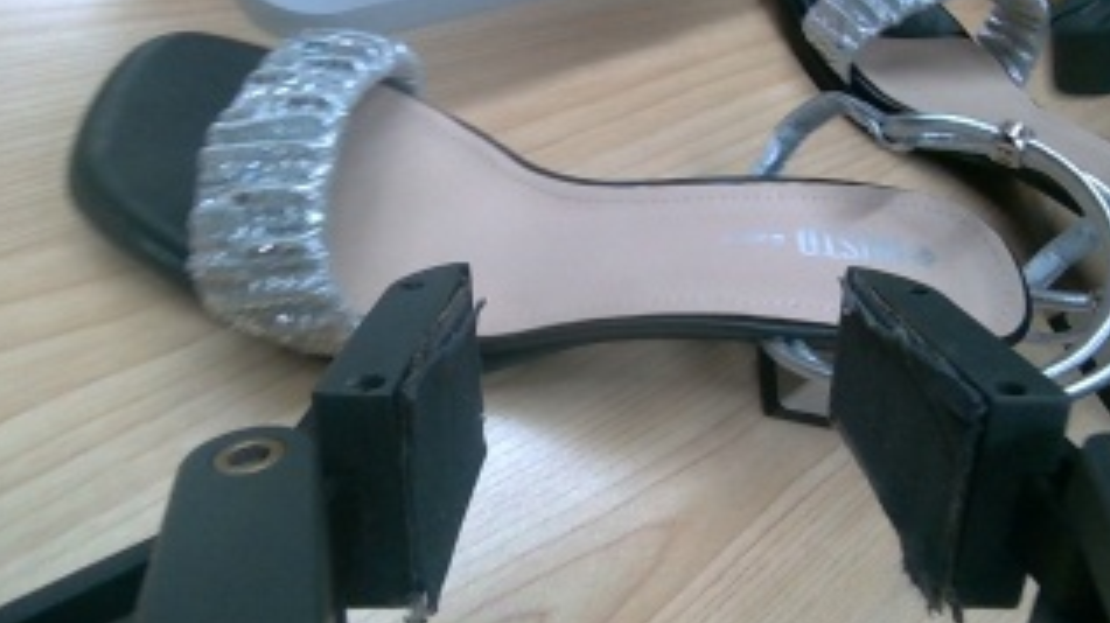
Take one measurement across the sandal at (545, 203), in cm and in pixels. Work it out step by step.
Physical size ≈ 23.1 cm
Edges: (73, 178), (989, 228)
Size in pixels = √((989 - 73)² + (228 - 178)²) = 917 px
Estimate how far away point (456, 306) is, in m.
0.100
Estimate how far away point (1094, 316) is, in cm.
20.4
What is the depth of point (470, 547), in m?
0.174
